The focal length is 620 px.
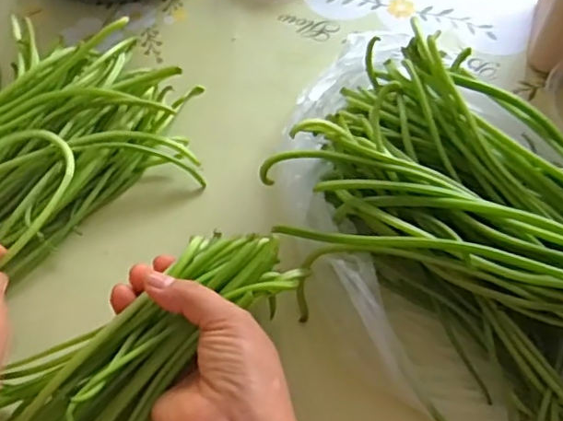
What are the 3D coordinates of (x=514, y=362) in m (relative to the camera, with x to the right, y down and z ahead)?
(0.141, 0.091, 0.379)

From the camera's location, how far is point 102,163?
0.443 metres

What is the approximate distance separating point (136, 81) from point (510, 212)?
285 millimetres

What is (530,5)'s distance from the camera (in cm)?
57.6

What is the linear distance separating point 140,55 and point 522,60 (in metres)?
0.332

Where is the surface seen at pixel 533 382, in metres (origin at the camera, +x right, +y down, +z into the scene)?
(0.149, 0.102, 0.373)

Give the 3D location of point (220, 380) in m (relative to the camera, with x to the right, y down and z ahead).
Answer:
(-0.031, 0.085, 0.311)

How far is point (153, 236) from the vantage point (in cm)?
45.0

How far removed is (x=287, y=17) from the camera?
22.13 inches

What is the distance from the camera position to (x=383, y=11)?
1.864 feet

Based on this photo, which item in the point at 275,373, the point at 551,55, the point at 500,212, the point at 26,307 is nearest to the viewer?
the point at 275,373

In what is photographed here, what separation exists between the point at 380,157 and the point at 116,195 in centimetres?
19.5

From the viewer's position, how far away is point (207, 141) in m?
0.492

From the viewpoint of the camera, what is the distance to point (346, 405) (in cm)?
36.4

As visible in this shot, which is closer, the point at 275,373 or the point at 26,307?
the point at 275,373

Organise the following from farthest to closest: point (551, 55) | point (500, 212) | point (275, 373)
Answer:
1. point (551, 55)
2. point (500, 212)
3. point (275, 373)

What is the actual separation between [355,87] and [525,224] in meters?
0.156

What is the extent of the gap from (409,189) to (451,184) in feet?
0.084

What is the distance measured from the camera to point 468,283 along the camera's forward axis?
1.237ft

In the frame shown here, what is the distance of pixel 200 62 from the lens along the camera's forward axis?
534 millimetres

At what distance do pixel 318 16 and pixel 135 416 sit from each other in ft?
1.251

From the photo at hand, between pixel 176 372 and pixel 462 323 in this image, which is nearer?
pixel 176 372
